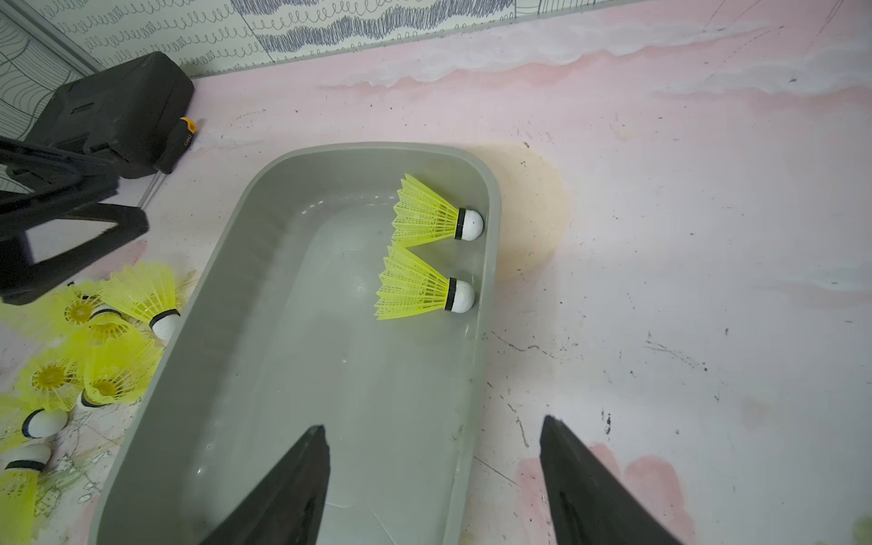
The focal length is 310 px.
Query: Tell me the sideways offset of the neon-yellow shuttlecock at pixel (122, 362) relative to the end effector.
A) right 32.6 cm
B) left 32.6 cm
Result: B)
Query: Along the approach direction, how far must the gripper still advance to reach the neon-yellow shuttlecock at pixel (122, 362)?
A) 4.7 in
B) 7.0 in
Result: B)
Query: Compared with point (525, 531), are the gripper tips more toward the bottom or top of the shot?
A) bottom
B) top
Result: B)
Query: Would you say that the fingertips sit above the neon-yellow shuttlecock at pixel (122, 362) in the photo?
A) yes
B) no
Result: B)
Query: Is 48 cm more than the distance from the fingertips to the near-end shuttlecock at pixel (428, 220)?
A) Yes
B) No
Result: A)
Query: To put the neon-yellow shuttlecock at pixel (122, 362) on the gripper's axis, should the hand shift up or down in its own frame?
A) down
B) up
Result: A)
